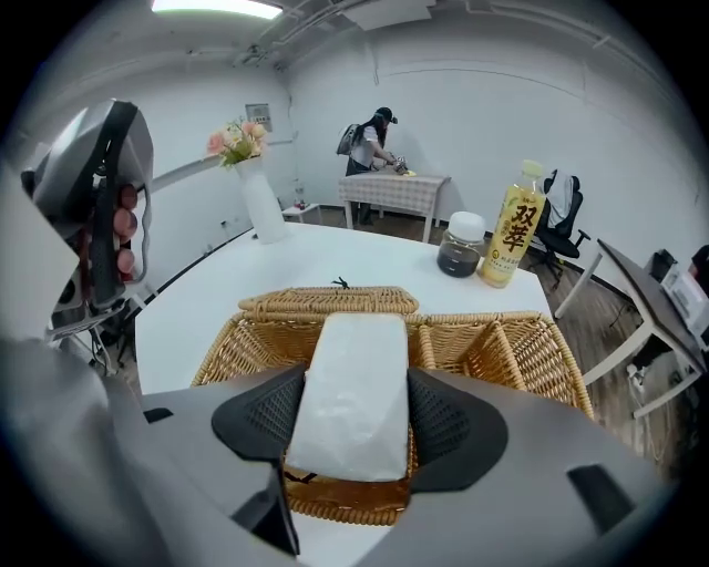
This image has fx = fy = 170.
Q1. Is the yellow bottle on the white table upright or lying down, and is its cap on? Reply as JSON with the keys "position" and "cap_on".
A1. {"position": "upright", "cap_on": true}

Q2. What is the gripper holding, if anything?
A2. A white rectangular pack

Q3. The lid located at column 327, row 298 is how far from the camera?
A3. Approximately 158 mm.

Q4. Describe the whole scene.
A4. A gripper is working over a wicker basket on a white table, with a vase of flowers, a yellow bottle and a jar of dark contents nearby. In the background, a person wearing a cap and a backpack stands at a table with a checked cloth. The room has white walls, a wood-look floor, and a black office chair to the right.

